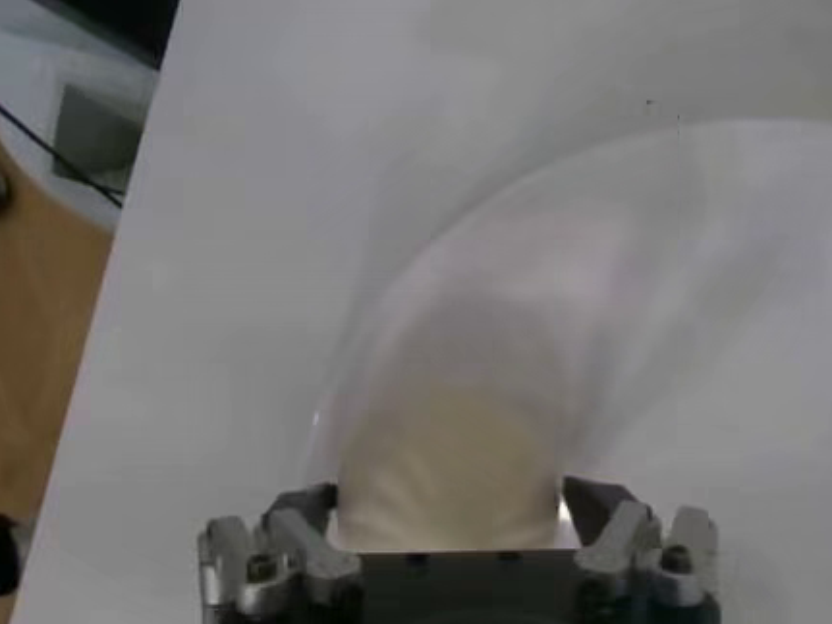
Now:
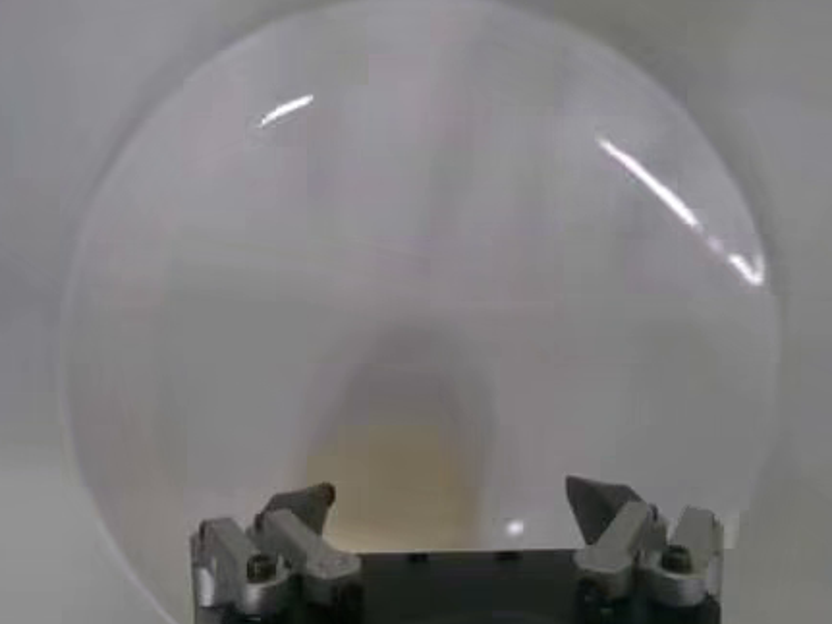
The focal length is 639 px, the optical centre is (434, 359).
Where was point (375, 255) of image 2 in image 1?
[676, 436]
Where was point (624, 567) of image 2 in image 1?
on the gripper
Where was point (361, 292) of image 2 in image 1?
[649, 478]
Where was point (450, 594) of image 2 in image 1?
on the gripper
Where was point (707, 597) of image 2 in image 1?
on the gripper
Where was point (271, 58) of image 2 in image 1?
[605, 178]
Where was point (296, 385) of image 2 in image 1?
hidden
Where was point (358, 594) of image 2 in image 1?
on the gripper
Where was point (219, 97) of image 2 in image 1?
[530, 217]
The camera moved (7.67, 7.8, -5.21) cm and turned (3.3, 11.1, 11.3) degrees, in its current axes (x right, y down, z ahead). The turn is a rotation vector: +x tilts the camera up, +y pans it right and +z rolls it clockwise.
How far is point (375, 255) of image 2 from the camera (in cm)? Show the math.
Match in image 1: (676, 436)
Lens distortion: small
Corrected for the turn = (676, 436) rotated by (-3.3, -11.1, -11.3) degrees = (558, 433)
Shift in x = 558 - 375 = 183 px
Pixels from centre = 558 - 434 = 124 px
Depth = (focal length * move right - pixels from centre * move ahead) / shift = (639 * 7.67 - 124 * (-5.21)) / 183 = (4901.13 - (-646.04)) / 183 = 5547.17 / 183 = 30.3 cm
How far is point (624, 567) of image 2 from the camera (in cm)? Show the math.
Match in image 1: it moves with the camera, so can't triangulate
Depth by eye ≈ 14.9 cm
